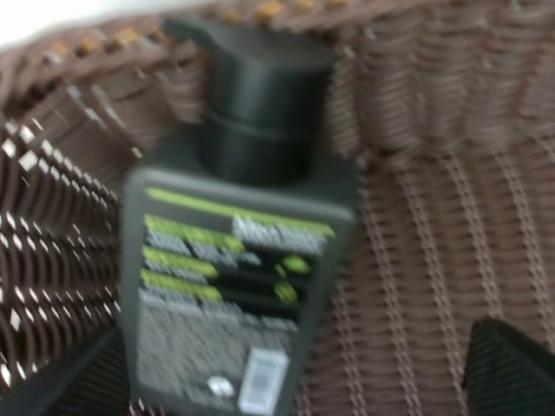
What's the depth of the surface at (198, 187) in this frame? (Unit: millimeters) -> 120 mm
Of the surface at (99, 388) and the surface at (17, 93), which is a longer way from the camera? -> the surface at (17, 93)
Compute the depth of the surface at (61, 100) in camera coordinates. (Unit: millimeters) -> 156 mm
Not the pixel distance, the real one: how far is the surface at (61, 100) from the surface at (189, 387)? (Unit: millimeters) -> 94 mm
Estimate the camera's range to the surface at (185, 178). (Unit: millimeters) -> 120 mm
Say the depth of the surface at (189, 387). (Unit: millimeters) -> 165 mm
